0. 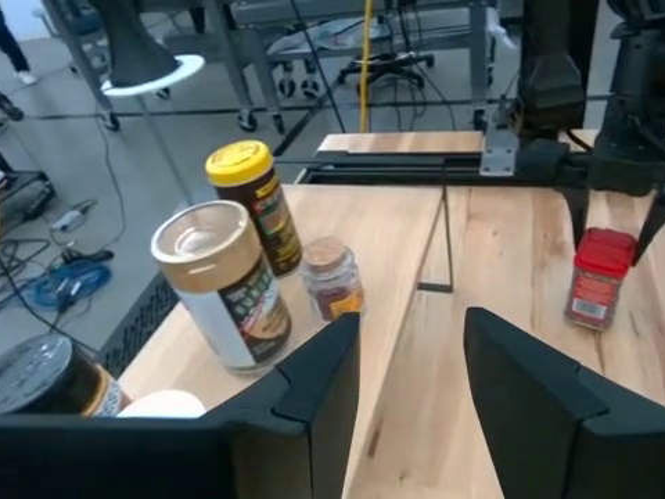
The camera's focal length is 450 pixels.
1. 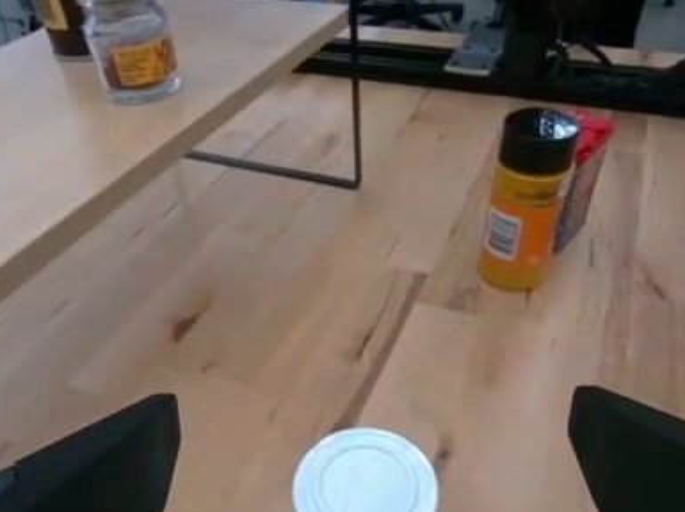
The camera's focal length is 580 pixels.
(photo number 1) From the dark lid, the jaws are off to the left as seen in the photo.
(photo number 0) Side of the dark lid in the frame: left.
